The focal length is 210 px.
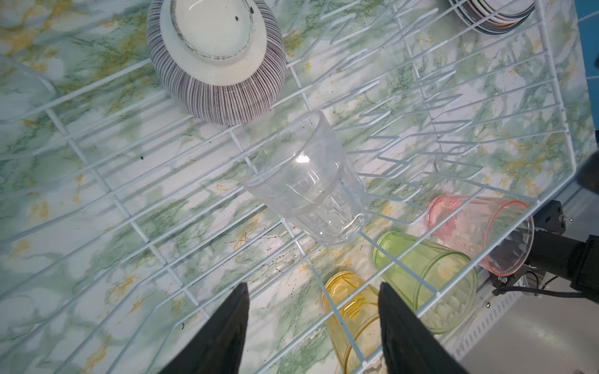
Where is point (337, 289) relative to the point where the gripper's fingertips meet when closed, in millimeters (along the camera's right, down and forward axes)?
(34, 92, 182)

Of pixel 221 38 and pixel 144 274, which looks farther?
pixel 144 274

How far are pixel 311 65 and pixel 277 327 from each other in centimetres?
29.8

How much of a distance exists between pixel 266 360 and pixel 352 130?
0.29m

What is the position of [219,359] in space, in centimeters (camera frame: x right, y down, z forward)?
(-3.0, 5.6, 6.8)

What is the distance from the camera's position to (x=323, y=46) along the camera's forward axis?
245mm

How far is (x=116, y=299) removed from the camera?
20.6 cm

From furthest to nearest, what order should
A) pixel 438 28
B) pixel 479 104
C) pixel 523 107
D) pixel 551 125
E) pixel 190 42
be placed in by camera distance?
1. pixel 551 125
2. pixel 523 107
3. pixel 479 104
4. pixel 438 28
5. pixel 190 42

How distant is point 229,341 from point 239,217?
166 millimetres

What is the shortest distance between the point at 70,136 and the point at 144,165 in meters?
0.05

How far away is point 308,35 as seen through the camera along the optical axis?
239 mm

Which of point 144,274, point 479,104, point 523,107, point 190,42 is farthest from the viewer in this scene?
point 523,107

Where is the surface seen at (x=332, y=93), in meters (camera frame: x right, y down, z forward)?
(0.024, -0.090, 0.254)

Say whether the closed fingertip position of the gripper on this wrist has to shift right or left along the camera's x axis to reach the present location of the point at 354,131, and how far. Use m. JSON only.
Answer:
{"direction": "right", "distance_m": 0.054}

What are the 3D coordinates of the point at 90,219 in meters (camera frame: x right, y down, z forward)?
(-0.206, 0.040, 0.194)

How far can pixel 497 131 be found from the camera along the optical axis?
347 mm

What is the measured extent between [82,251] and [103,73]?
6.05 inches

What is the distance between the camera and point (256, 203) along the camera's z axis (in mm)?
239

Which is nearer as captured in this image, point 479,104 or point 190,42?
point 190,42

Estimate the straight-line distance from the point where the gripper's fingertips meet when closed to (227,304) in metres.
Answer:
0.04

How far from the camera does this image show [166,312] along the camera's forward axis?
0.22m

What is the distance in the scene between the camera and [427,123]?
0.30 metres

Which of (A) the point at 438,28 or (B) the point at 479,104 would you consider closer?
(A) the point at 438,28

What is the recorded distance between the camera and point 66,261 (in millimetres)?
192

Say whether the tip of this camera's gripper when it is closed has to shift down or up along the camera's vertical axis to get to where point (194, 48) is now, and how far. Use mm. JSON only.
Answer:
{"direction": "up", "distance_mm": 126}

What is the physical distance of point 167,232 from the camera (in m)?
0.20

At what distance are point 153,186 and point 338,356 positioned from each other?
239 millimetres
